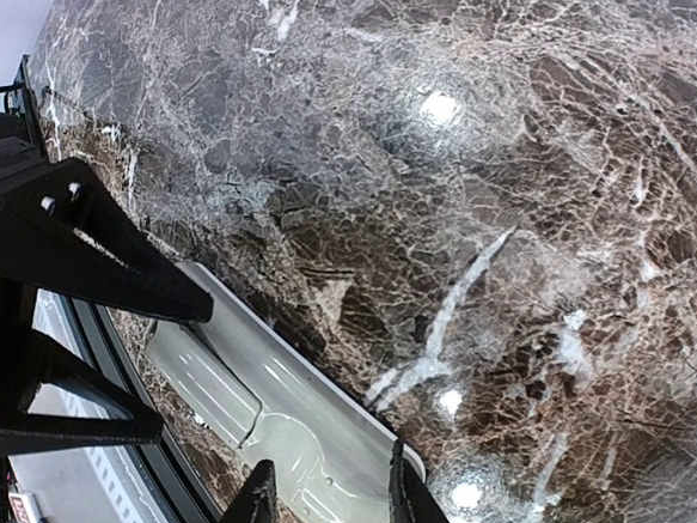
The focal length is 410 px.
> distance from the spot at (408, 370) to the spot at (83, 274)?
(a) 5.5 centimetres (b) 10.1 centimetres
b
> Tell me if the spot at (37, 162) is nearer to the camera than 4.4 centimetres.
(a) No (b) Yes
a
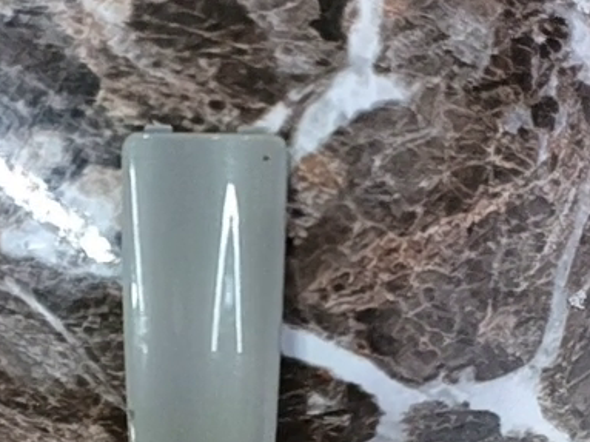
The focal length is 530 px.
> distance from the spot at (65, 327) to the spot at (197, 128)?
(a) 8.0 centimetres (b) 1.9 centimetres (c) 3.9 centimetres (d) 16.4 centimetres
c
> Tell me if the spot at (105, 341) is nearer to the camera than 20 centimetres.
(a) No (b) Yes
b
